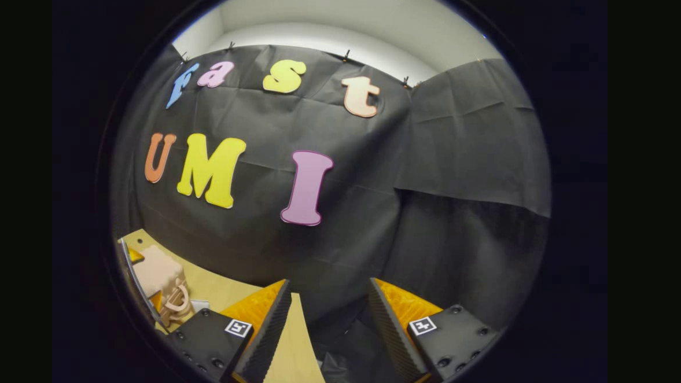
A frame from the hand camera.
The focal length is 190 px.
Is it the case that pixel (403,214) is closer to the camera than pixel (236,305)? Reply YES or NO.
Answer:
NO
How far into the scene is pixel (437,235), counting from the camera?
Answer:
It's roughly 64.2 cm from the lens.
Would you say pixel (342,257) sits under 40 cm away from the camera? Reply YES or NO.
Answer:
NO
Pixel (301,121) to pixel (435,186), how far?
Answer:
Somewhere around 63.8 cm.
